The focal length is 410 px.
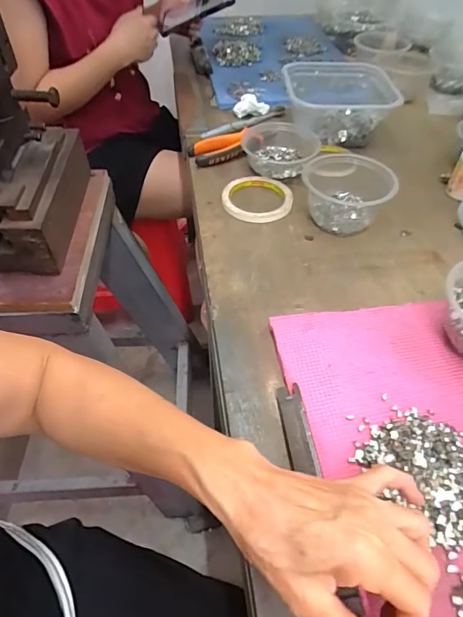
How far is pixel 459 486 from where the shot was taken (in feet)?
1.015

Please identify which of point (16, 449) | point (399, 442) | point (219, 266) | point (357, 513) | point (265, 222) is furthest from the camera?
point (16, 449)

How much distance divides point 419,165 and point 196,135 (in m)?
0.354

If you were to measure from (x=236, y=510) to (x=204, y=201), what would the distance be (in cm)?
42.3

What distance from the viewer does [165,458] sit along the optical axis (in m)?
0.272

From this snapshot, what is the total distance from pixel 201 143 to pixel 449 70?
0.548 metres

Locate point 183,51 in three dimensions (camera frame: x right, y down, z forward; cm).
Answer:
(-10.5, -56.7, 90.3)

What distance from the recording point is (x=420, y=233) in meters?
0.538

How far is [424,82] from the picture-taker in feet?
2.625

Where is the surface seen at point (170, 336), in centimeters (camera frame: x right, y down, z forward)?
(-15.7, 7.3, 105.1)

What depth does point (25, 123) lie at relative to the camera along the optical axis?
0.496m

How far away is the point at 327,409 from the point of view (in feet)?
1.184

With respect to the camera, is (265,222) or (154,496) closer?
(265,222)

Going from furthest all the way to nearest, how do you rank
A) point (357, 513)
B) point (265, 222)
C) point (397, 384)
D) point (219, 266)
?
1. point (265, 222)
2. point (219, 266)
3. point (397, 384)
4. point (357, 513)

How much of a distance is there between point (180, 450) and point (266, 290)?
0.240m

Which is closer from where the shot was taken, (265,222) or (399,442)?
(399,442)

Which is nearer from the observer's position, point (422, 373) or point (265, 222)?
point (422, 373)

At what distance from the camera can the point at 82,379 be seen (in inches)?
12.82

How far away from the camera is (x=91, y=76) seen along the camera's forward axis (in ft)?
2.722

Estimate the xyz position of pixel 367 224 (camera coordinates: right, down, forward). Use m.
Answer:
(0.175, -0.108, 0.526)

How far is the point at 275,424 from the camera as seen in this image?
36.3 centimetres

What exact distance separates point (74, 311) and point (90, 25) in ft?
1.827

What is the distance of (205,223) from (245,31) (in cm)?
73.1
